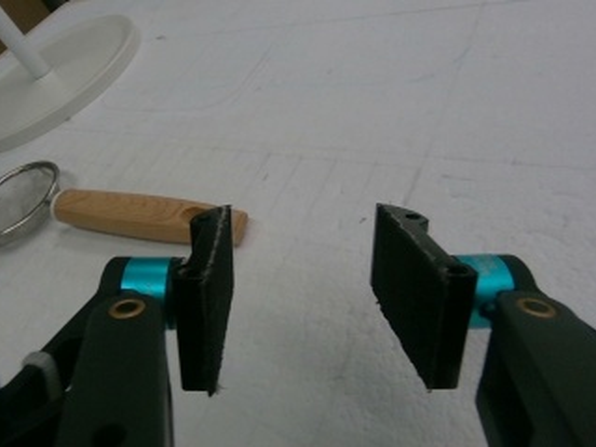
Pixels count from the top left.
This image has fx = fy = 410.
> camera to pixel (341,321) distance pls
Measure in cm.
14.4 centimeters
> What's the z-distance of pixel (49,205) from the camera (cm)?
23.8 centimeters
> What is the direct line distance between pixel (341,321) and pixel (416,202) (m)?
0.058 meters
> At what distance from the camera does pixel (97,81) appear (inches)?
13.1 inches
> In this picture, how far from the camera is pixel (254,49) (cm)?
29.4 centimeters
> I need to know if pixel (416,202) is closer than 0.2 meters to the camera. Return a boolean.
True
